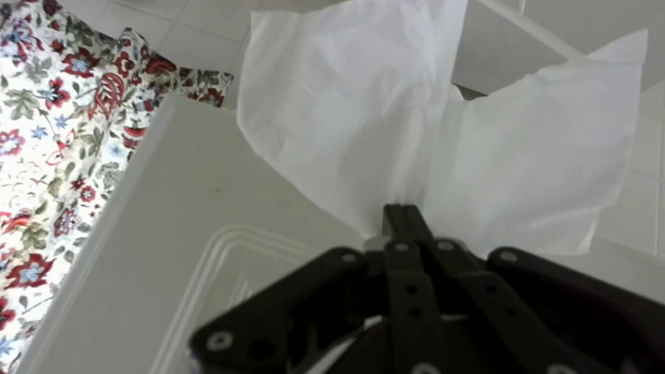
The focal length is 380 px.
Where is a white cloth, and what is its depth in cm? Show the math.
Position in the image: (353, 94)
Edges: (239, 88), (629, 154)
Span in pixels = √((629 - 239)² + (154 - 88)²) = 396 px
Physical span ≈ 17.1 cm
Depth = focal length × physical span / span in pixels = 380 × 17.1 / 396 = 16.4 cm
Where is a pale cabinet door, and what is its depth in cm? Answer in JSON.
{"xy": [181, 202], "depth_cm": 19.8}
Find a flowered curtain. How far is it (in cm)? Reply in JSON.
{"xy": [78, 130], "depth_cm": 49.6}
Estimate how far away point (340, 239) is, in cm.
20.0
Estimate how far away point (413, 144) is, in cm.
16.2
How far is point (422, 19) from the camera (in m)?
0.162
